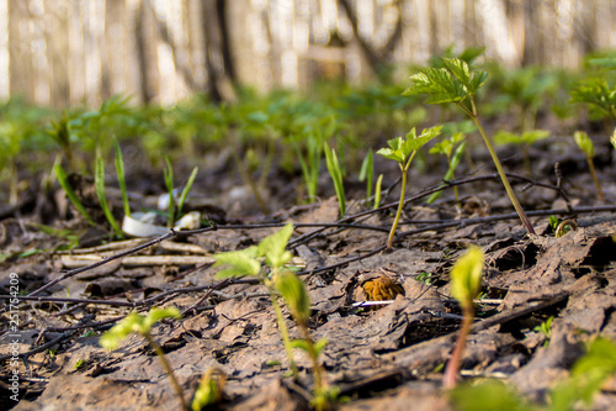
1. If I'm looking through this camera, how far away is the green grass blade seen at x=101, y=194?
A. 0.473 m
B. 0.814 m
A. 0.473 m
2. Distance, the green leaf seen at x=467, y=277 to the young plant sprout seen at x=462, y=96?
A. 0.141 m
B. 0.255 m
A. 0.141 m
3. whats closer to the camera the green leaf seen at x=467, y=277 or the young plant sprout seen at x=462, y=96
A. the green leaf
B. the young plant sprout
A. the green leaf
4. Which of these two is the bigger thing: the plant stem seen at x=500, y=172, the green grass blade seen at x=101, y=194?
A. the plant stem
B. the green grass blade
A. the plant stem
